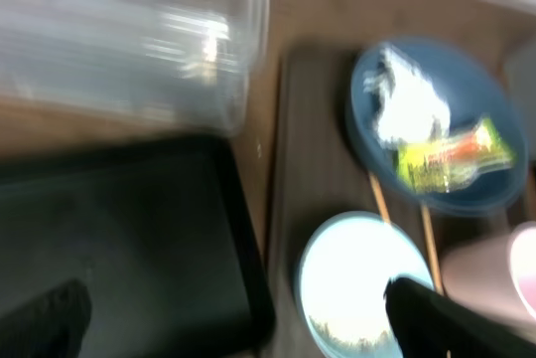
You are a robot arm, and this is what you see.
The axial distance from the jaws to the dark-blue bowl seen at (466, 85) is 31.0 cm.
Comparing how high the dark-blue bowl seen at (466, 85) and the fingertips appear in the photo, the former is higher.
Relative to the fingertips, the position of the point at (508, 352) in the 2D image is lower.
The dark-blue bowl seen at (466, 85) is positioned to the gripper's right.
